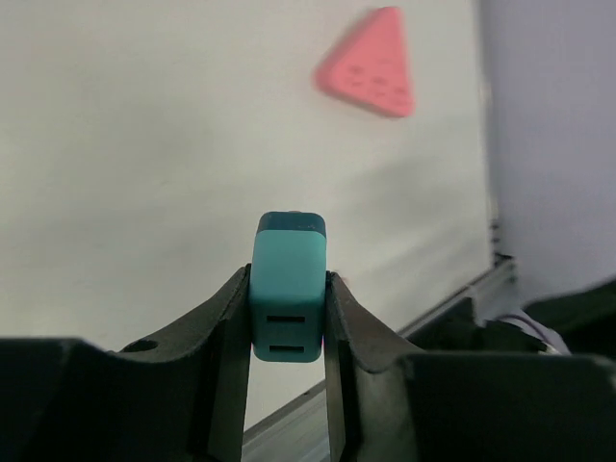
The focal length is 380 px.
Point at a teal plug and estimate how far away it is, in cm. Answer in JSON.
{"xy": [290, 254], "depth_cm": 13.5}
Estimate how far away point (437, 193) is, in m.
0.618
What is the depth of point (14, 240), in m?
0.277
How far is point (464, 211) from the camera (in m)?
0.675
